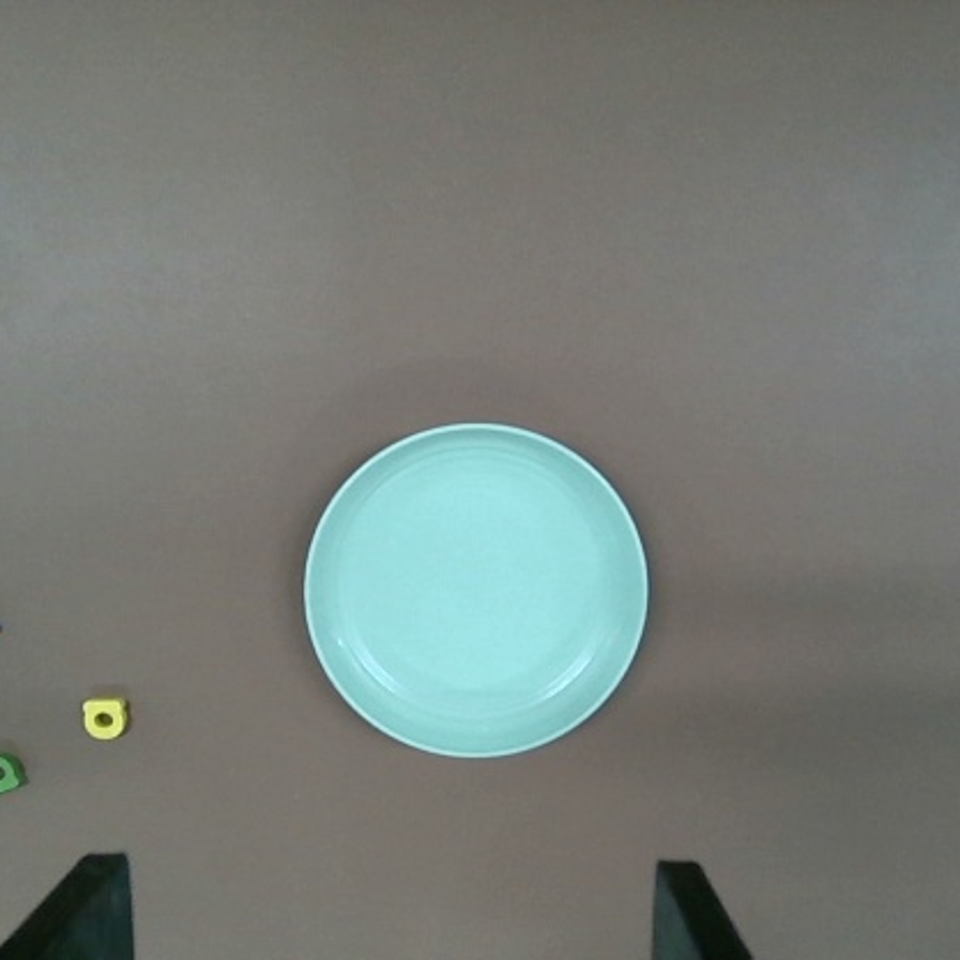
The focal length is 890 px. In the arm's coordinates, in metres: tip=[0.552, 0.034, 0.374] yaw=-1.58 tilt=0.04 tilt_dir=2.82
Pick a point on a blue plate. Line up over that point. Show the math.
Blue plate: pixel (477, 574)
Spot straight below the gripper: (443, 558)
Gap right in the image ≈ 0.020 m
Gap up in the image ≈ -0.010 m
Image right, in the arm's axes = (cos(yaw), sin(yaw)) = (cos(-1.58), sin(-1.58)) = (-0.009, -1.000)
Image up, in the arm's axes = (-sin(yaw), cos(yaw)) = (1.000, -0.009)
Move = gap right × image right + gap up × image up = 0.020 × (-0.009, -1.000) + (-0.010) × (1.000, -0.009) = (-0.010, -0.020) m
New position = tip + move = (0.552, 0.034) + (-0.010, -0.020) = (0.542, 0.014) m
Length of the move = √((-0.010)² + (-0.020)²) = 0.022 m
Lined up to begin with (within 0.02 m)? 0.022 ≥ 0.02, so no
